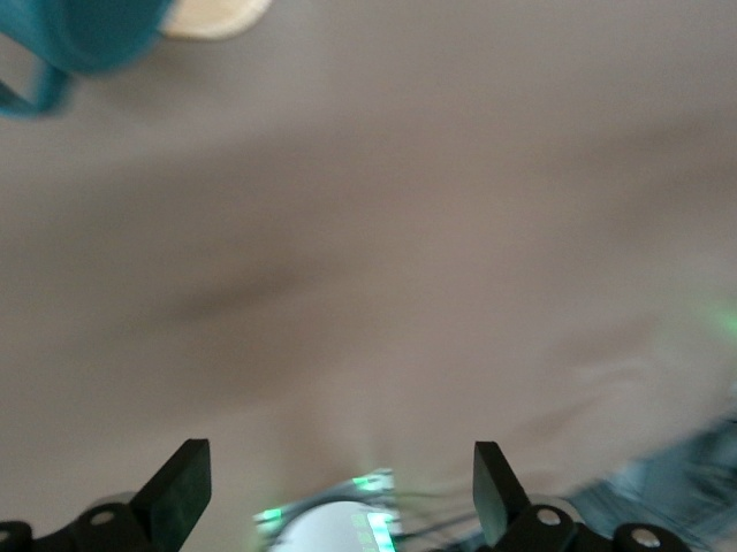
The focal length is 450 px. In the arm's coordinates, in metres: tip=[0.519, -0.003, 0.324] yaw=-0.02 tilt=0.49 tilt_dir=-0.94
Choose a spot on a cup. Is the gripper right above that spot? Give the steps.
Cup: at (80, 35)
Spot straight below the gripper: (258, 203)
Gap right in the image: about -0.089 m
Gap up in the image: about 0.142 m
Image right, in the arm's axes = (cos(yaw), sin(yaw)) = (cos(-0.02), sin(-0.02)) = (1.000, -0.020)
Image up, in the arm's axes = (-sin(yaw), cos(yaw)) = (0.020, 1.000)
Move = gap right * image right + gap up * image up = -0.089 * (1.000, -0.020) + 0.142 * (0.020, 1.000) = (-0.086, 0.144) m
New position = tip + move = (0.519, -0.003) + (-0.086, 0.144) = (0.433, 0.141) m
Distance to move = sqrt((-0.086)^2 + 0.144^2) = 0.168 m
Lined up (within 0.02 m)? 0.168 >= 0.02, so no
